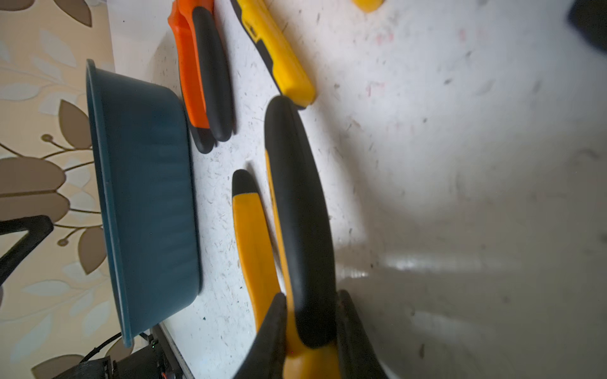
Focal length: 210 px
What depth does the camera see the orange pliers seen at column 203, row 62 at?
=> ~0.135 m
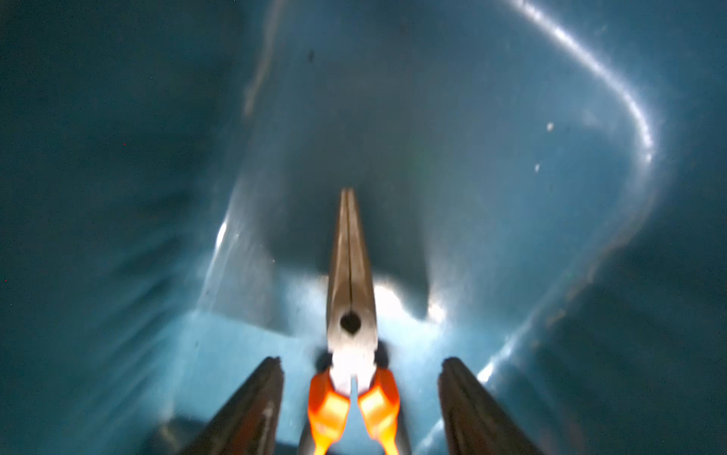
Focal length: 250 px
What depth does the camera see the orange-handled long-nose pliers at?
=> ~0.093 m
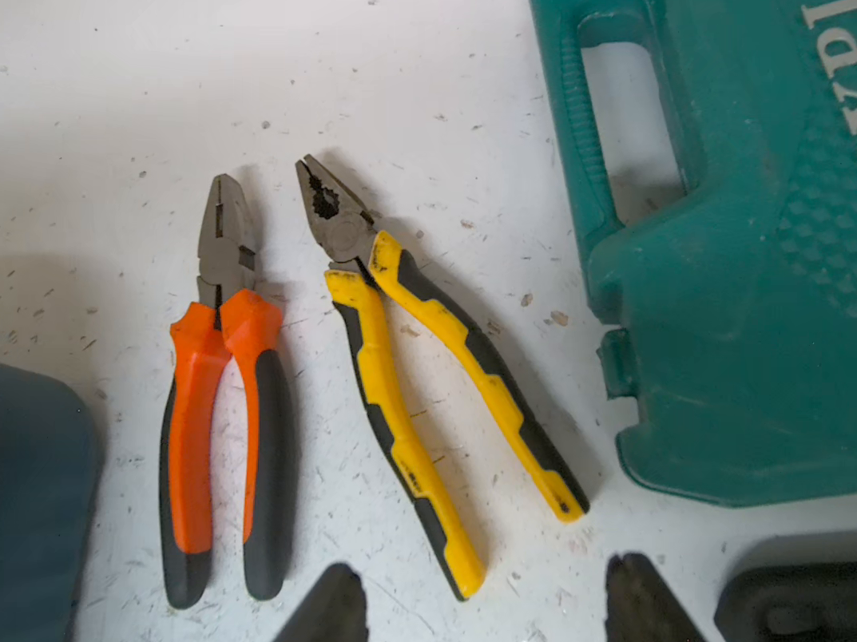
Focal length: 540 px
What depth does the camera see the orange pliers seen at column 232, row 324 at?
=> ~0.217 m
